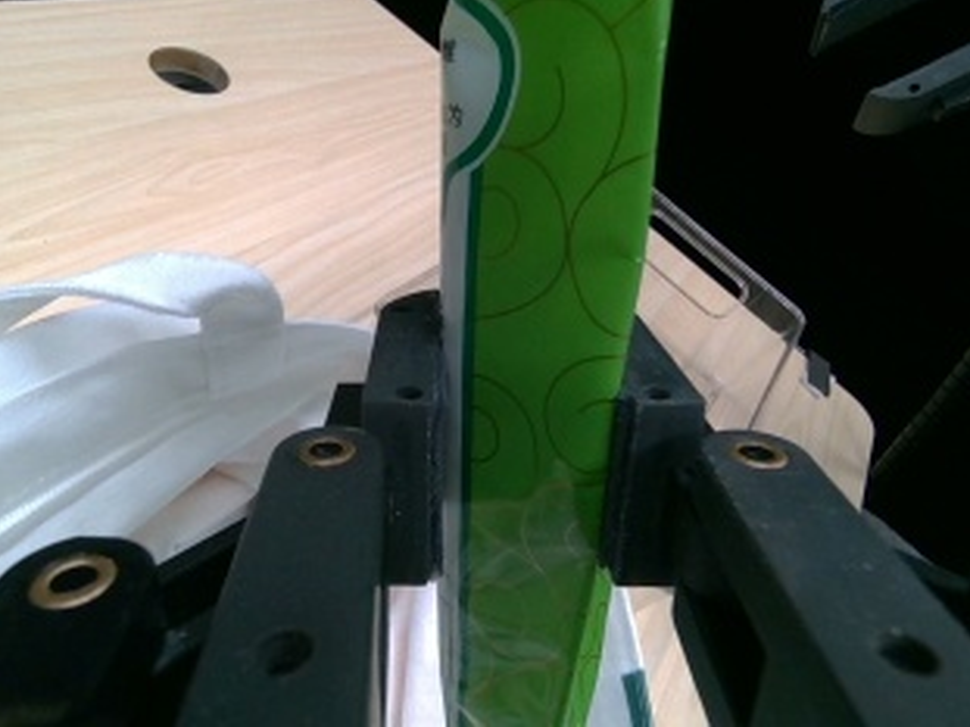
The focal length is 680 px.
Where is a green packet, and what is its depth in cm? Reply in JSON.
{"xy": [553, 42], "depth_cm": 7.0}
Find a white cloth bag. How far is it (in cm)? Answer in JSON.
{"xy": [1, 435], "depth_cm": 16.9}
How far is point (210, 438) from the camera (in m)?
0.214
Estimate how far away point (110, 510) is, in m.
0.195
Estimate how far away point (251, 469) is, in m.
0.250
